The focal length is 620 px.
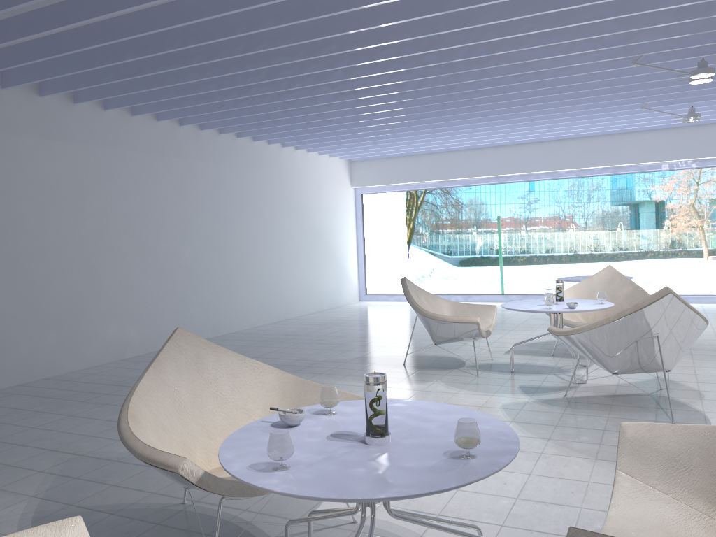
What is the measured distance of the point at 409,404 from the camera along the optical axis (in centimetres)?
207

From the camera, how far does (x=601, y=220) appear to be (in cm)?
1068

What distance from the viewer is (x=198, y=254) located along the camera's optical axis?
724cm

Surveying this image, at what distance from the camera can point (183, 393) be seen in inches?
95.9

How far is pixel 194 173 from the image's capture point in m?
7.20

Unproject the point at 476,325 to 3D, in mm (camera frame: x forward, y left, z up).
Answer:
(4685, -895, -431)

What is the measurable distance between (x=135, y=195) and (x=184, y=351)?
14.1 ft

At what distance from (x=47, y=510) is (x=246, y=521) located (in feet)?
2.93

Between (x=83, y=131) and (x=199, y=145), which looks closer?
(x=83, y=131)

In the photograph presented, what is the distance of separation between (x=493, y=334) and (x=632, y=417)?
3177 millimetres

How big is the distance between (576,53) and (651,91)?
84.1 inches

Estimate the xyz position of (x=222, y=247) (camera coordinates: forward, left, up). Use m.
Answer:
(7.63, 1.66, 0.26)

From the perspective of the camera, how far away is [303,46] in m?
4.63

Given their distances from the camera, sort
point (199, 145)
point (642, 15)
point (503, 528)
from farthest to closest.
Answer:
point (199, 145), point (642, 15), point (503, 528)

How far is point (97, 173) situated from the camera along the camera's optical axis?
596cm

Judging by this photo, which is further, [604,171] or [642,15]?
[604,171]

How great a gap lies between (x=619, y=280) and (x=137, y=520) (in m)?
4.63

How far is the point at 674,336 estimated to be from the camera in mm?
3605

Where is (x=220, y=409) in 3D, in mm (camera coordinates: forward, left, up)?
(2504, 555, -569)

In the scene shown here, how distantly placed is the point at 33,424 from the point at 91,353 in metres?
1.97

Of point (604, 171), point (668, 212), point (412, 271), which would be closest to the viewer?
point (604, 171)

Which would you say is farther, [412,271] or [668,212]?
[412,271]

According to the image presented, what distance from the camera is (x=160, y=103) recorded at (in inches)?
243
